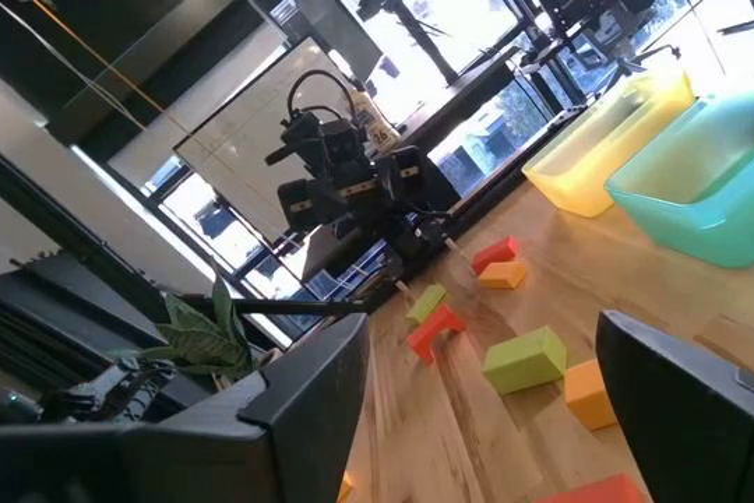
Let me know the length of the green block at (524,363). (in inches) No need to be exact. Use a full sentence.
The physical length of the green block at (524,363) comes to roughly 3 in.
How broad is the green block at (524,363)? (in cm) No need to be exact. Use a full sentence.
Measured across, the green block at (524,363) comes to 4 cm.
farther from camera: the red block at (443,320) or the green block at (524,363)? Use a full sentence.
As for the red block at (443,320) and the green block at (524,363), the farther away is the red block.
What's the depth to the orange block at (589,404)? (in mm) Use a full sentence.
The orange block at (589,404) lies at roughly 283 mm from the camera.
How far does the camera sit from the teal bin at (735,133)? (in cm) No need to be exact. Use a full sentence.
Seen from the camera, the teal bin at (735,133) lies at a depth of 41 cm.
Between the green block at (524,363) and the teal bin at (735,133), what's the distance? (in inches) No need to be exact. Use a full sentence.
The real-world distance between the green block at (524,363) and the teal bin at (735,133) is approximately 11 in.
